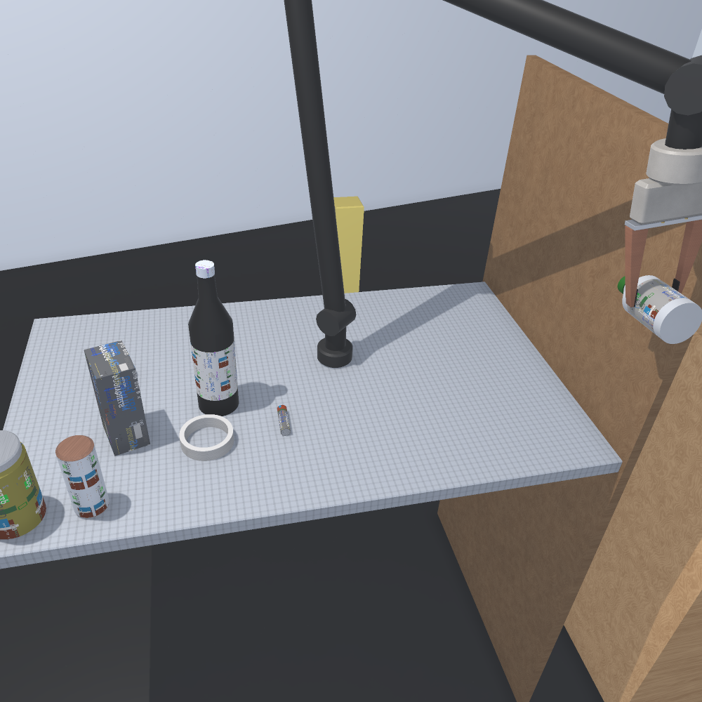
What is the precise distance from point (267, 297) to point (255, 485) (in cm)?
227.6

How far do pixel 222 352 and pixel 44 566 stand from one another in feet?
4.267

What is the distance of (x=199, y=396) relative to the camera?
3.881 feet

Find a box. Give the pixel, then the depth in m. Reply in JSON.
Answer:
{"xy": [118, 396], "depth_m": 1.040}

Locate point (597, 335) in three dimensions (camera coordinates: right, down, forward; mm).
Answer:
(457, -29, 1186)

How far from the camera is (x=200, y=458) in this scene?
1101mm

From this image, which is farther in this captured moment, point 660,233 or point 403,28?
point 403,28

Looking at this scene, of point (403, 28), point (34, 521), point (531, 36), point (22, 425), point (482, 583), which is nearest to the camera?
point (531, 36)

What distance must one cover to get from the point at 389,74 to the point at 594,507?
3122mm

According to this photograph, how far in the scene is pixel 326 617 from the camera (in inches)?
74.02

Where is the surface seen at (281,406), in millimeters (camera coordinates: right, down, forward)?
(-129, 104, 1198)

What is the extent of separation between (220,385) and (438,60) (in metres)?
3.279

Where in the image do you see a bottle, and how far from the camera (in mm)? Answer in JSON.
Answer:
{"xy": [213, 347], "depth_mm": 1100}

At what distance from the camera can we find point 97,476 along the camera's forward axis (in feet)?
3.167

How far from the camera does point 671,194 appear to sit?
0.816m

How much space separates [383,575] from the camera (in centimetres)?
200.2

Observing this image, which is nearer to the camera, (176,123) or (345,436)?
(345,436)

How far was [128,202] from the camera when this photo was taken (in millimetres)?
3454

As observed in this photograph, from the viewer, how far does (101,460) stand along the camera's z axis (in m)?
1.095
